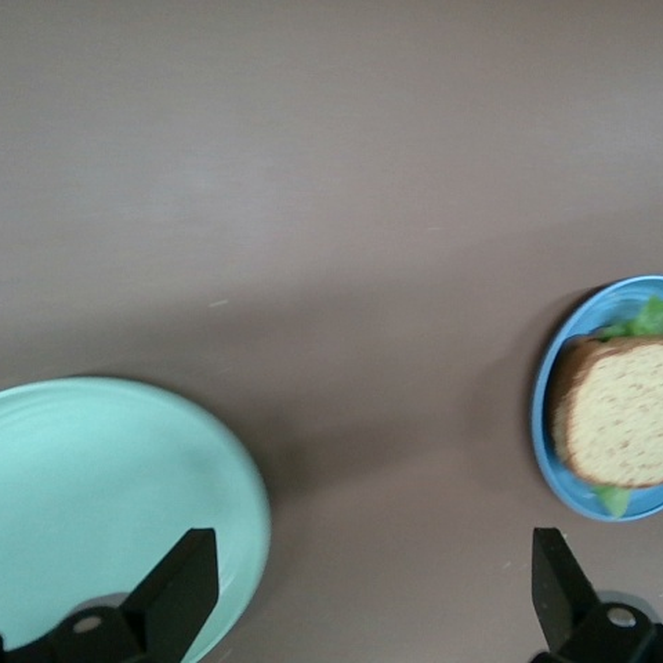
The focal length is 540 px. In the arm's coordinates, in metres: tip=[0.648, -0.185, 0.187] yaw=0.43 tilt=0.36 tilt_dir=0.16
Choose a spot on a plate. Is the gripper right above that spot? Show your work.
Plate: pixel (94, 470)
Spot straight below the gripper: (290, 382)
Offset right in the image ≈ -0.117 m
Offset up in the image ≈ -0.038 m
Image right, in the arm's axes = (cos(yaw), sin(yaw)) = (cos(0.43), sin(0.43)) = (0.909, 0.417)
Image up, in the arm's axes = (-sin(yaw), cos(yaw)) = (-0.417, 0.909)
Move = offset right × image right + offset up × image up = -0.117 × (0.909, 0.417) + (-0.038) × (-0.417, 0.909) = (-0.091, -0.083) m
Target = tip + move = (0.648, -0.185) + (-0.091, -0.083) = (0.557, -0.268) m
Length of the move = √((-0.091)² + (-0.083)²) = 0.123 m
Lined up (within 0.02 m)? 0.123 ≥ 0.02, so no
